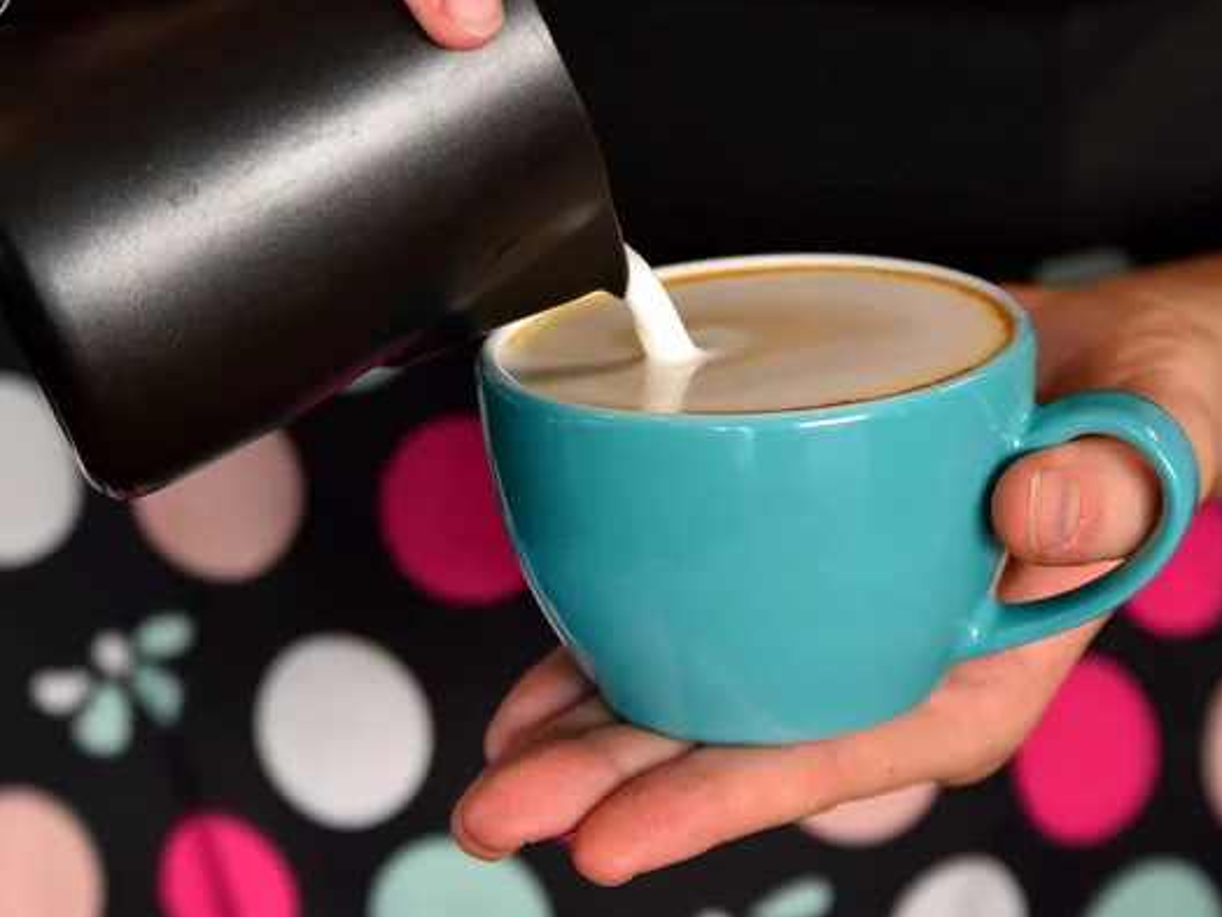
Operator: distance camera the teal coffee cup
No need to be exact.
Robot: roughly 44 cm
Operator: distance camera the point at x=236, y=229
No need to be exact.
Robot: roughly 40 cm
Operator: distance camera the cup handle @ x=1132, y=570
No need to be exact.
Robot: roughly 45 cm
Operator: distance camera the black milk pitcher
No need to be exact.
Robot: roughly 40 cm
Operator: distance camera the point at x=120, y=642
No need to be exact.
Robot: roughly 60 cm
